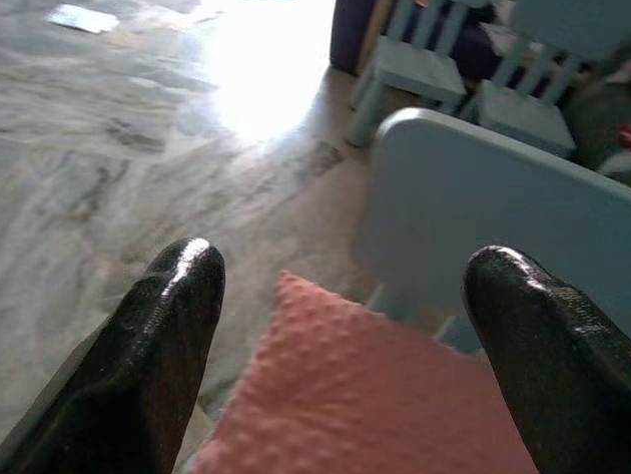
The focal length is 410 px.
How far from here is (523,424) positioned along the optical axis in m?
0.079

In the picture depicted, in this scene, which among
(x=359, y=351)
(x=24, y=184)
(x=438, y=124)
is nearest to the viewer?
(x=438, y=124)

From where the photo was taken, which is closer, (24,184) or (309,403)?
(309,403)

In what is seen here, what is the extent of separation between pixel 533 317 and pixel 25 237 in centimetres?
108.0

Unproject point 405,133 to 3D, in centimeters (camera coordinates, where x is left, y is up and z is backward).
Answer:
(-7.8, 8.9, -34.9)

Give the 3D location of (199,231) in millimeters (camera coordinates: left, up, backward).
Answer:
(292, 13, -1031)

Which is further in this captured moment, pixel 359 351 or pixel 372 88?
pixel 372 88

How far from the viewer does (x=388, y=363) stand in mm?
390

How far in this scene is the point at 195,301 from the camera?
3.25 inches

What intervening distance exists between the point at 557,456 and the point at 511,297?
1.14 inches

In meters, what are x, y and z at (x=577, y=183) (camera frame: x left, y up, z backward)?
(-0.217, 0.044, -0.331)

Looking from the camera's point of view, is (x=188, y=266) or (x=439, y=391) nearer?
(x=188, y=266)

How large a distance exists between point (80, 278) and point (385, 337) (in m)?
0.744

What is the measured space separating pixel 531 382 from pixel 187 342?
65mm

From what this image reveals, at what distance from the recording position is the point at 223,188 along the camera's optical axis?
1.153m

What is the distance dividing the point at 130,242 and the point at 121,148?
34.8 cm

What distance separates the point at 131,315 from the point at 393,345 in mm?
367

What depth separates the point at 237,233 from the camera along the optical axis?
1056mm

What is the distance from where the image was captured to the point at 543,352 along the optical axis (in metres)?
0.071

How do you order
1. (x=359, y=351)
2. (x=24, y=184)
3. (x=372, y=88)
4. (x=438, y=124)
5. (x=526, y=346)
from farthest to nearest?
(x=372, y=88), (x=24, y=184), (x=359, y=351), (x=438, y=124), (x=526, y=346)

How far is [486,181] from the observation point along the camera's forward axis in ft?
1.150

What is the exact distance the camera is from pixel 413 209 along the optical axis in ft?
1.265

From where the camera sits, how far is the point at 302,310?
0.426 m
